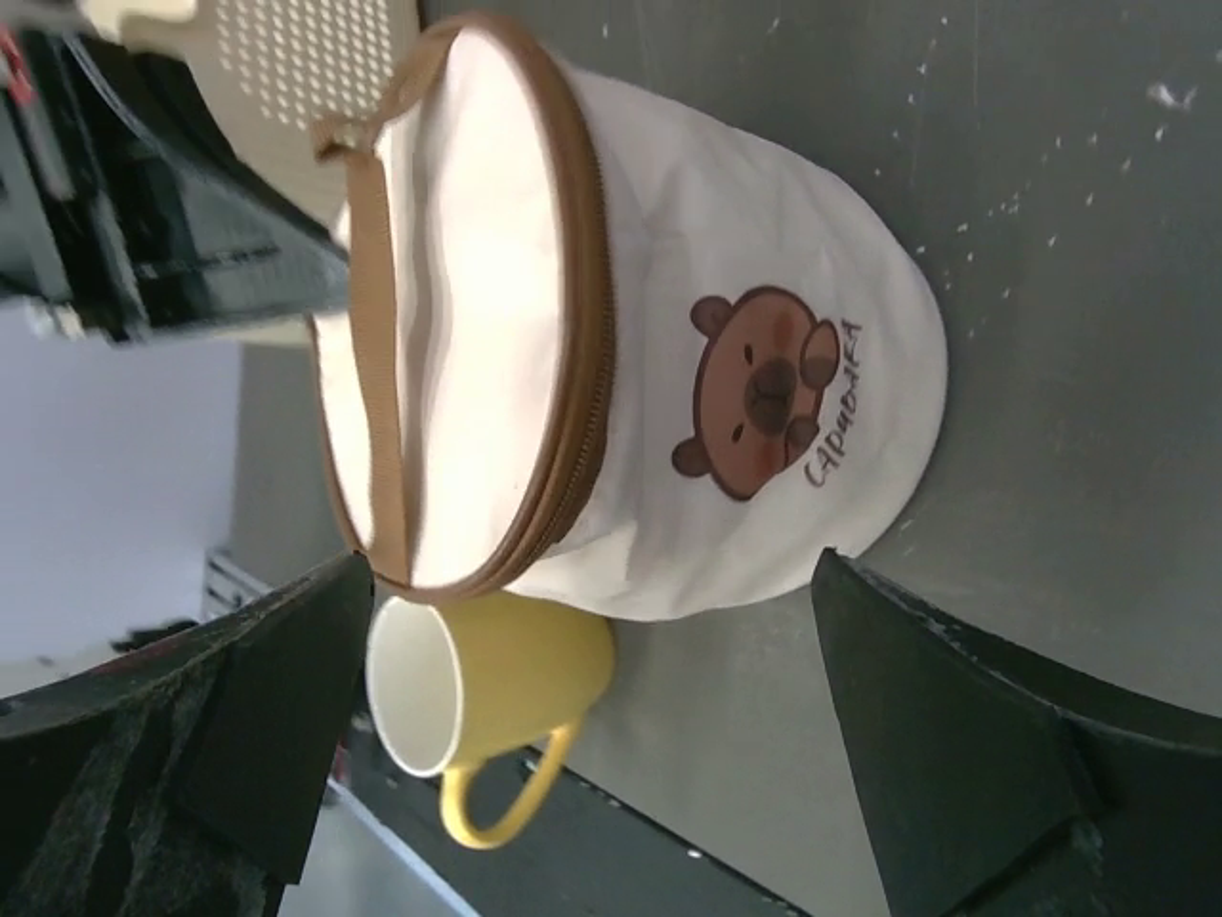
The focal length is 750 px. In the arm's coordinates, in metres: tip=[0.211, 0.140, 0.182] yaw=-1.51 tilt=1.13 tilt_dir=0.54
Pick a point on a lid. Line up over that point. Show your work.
Lid: pixel (464, 371)
Going straight down, the gripper lands at: (927, 542)
Gap right in the picture ≈ -0.049 m
Gap up in the picture ≈ 0.045 m
Picture right, in the arm's axes = (cos(yaw), sin(yaw)) = (cos(-1.51), sin(-1.51)) = (0.061, -0.998)
Picture up, in the arm's axes = (-sin(yaw), cos(yaw)) = (0.998, 0.061)
Move = gap right · picture right + gap up · picture up = -0.049 · (0.061, -0.998) + 0.045 · (0.998, 0.061) = (0.042, 0.052) m
Target = tip + move = (0.211, 0.140) + (0.042, 0.052) = (0.253, 0.192) m
Length of the move = √(0.042² + 0.052²) = 0.067 m
Lined up to begin with (within 0.02 m)? 0.067 ≥ 0.02, so no
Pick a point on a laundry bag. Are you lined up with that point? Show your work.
Laundry bag: pixel (634, 362)
Going straight down, the gripper lands at: (927, 542)
Gap right in the picture ≈ -0.011 m
Gap up in the picture ≈ 0.046 m
Picture right, in the arm's axes = (cos(yaw), sin(yaw)) = (cos(-1.51), sin(-1.51)) = (0.061, -0.998)
Picture up, in the arm's axes = (-sin(yaw), cos(yaw)) = (0.998, 0.061)
Move = gap right · picture right + gap up · picture up = -0.011 · (0.061, -0.998) + 0.046 · (0.998, 0.061) = (0.045, 0.014) m
Target = tip + move = (0.211, 0.140) + (0.045, 0.014) = (0.256, 0.154) m
Length of the move = √(0.045² + 0.014²) = 0.047 m
Lined up (within 0.02 m)? 0.047 ≥ 0.02, so no
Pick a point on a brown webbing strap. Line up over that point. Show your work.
Brown webbing strap: pixel (388, 482)
Going straight down, the gripper lands at: (927, 542)
Gap right in the picture ≈ -0.087 m
Gap up in the picture ≈ 0.018 m
Picture right, in the arm's axes = (cos(yaw), sin(yaw)) = (cos(-1.51), sin(-1.51)) = (0.061, -0.998)
Picture up, in the arm's axes = (-sin(yaw), cos(yaw)) = (0.998, 0.061)
Move = gap right · picture right + gap up · picture up = -0.087 · (0.061, -0.998) + 0.018 · (0.998, 0.061) = (0.013, 0.088) m
Target = tip + move = (0.211, 0.140) + (0.013, 0.088) = (0.224, 0.228) m
Length of the move = √(0.013² + 0.088²) = 0.089 m
Lined up to begin with (within 0.02 m)? 0.089 ≥ 0.02, so no
